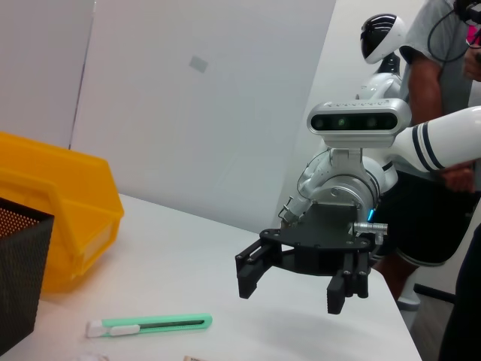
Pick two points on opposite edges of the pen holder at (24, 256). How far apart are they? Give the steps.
Real size ~ 11.1 cm
Edges: (26, 207), (26, 335)
Size in the image = 335 - 207 = 128 px
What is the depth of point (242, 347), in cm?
46.5
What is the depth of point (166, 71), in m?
0.817
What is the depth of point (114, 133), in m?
0.843
